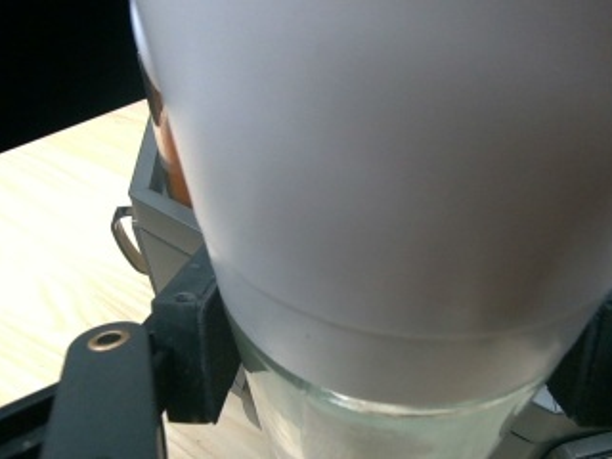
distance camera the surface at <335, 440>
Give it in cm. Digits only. 7.5
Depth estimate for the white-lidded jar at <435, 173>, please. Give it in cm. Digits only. 3.8
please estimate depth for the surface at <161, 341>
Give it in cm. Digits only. 7.5
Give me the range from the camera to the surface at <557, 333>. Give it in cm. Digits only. 5.8
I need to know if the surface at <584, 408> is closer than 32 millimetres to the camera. No
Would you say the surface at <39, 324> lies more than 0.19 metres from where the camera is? Yes
